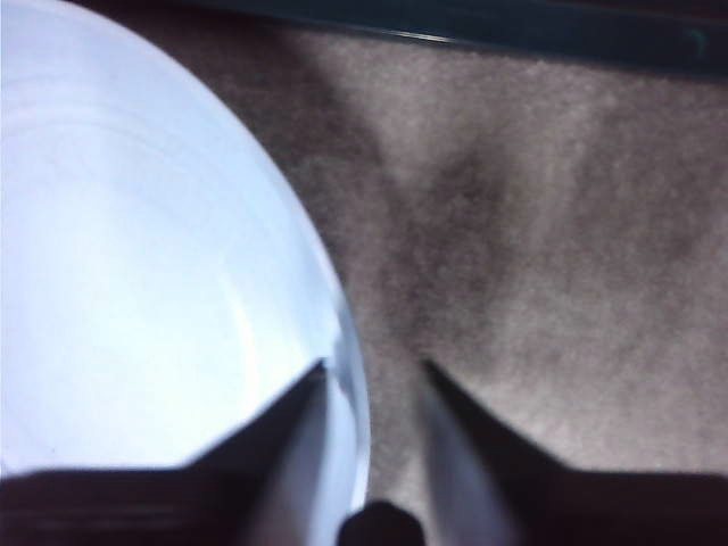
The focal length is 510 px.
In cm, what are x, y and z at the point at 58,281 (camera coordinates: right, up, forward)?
(-9.0, -0.3, 14.8)

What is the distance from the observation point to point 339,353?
0.419 ft

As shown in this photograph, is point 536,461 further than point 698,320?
No

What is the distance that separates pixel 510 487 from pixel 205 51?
4.84 inches

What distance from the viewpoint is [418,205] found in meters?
0.127

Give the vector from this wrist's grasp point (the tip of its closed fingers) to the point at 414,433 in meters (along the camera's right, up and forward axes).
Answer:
(0.011, -0.016, 0.020)

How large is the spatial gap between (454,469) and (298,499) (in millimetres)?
29

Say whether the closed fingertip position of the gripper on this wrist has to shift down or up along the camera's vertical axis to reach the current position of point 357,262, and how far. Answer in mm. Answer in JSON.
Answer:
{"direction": "up", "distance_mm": 32}

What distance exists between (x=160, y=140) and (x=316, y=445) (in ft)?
0.275

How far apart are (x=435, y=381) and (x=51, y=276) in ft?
0.374

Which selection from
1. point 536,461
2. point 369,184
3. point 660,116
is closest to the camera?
point 536,461

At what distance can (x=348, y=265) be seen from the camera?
0.447 ft

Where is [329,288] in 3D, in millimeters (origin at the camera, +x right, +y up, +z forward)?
(-11, -4, 132)

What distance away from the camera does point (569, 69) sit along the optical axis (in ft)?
0.364

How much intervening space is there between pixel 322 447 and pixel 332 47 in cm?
9.3

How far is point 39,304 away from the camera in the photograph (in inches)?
5.97

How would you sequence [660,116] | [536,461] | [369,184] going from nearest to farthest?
[536,461] < [660,116] < [369,184]

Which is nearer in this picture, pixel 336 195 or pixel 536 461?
pixel 536 461

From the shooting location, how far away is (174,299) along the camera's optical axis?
0.141 meters

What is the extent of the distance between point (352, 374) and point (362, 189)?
0.154ft

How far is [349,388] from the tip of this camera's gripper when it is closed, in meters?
0.009

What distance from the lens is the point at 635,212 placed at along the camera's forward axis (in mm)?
114

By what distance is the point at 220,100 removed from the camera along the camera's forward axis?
0.135 metres

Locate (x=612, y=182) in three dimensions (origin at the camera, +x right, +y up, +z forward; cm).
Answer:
(5.3, 2.0, 11.4)

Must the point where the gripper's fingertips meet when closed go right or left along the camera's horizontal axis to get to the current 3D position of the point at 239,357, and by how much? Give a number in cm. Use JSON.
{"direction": "left", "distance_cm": 3.8}

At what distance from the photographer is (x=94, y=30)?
12.3 centimetres

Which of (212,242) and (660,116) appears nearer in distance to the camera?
(660,116)
